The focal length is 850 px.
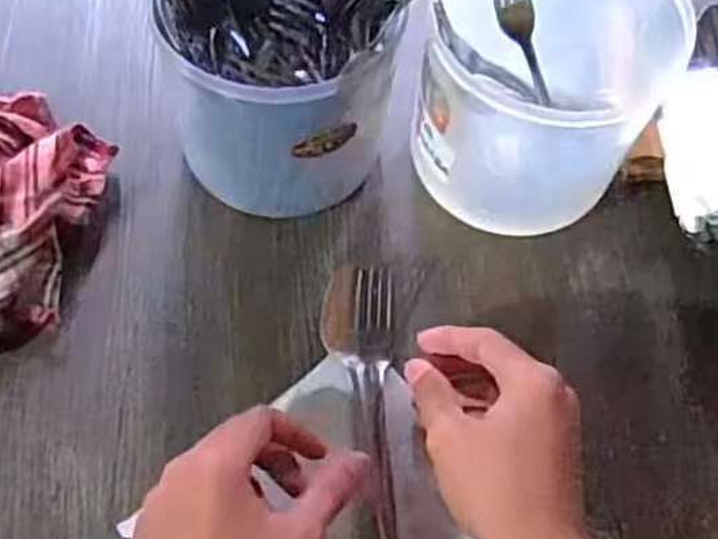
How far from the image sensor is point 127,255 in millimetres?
538

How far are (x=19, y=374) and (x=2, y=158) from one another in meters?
0.136

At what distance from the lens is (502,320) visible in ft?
1.735

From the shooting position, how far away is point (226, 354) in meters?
0.510

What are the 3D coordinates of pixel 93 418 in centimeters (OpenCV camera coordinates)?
(-15.3, 8.6, 48.7)

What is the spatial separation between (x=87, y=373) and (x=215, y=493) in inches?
5.96

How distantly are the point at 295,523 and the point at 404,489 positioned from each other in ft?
0.317

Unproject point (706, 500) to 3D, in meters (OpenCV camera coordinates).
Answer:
(0.197, 0.131, 0.496)

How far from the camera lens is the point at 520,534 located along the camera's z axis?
15.40 inches

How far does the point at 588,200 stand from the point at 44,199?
0.340 metres

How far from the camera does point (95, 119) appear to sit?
58.7 cm

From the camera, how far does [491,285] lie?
0.539 metres

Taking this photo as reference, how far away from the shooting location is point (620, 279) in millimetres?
542

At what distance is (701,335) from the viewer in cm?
53.1

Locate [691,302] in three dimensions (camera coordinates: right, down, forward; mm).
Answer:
(206, 21, 537)

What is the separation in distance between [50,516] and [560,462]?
0.272 m

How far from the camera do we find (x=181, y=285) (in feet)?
1.735
